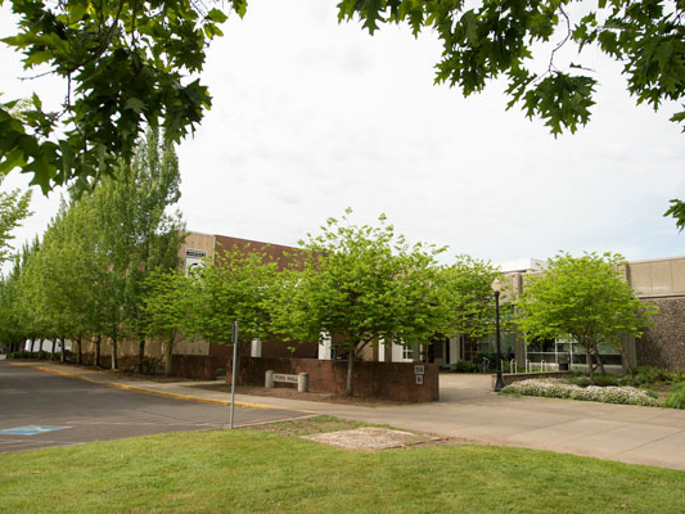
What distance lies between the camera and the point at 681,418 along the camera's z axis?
13.8 m

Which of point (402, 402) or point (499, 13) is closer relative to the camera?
point (499, 13)

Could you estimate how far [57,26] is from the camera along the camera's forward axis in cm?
326

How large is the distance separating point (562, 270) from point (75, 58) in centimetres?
2162

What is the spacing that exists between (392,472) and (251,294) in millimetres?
16461

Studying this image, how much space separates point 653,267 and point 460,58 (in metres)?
27.3

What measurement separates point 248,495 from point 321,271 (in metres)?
12.4

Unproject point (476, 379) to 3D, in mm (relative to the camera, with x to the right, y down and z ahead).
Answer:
(7207, 6618, 27964)

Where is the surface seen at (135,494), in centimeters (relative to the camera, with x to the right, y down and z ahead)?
(-246, 282, 624)

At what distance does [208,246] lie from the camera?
34617 millimetres

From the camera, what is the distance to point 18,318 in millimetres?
47638

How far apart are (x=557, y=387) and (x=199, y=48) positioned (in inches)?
730

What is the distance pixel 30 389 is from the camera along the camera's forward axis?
22.4 m

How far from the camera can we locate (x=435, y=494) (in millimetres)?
6213

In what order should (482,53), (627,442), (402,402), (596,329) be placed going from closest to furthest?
1. (482,53)
2. (627,442)
3. (402,402)
4. (596,329)

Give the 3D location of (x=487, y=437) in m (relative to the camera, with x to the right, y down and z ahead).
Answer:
(3.04, 3.78, 10.85)

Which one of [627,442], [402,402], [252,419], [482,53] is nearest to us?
[482,53]

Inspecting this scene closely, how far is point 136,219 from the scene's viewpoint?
2957cm

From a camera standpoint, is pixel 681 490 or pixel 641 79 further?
pixel 681 490

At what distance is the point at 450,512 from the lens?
18.0 feet

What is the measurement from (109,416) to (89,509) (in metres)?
9.44

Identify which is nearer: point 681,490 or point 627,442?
point 681,490

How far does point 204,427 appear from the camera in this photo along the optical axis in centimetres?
1231
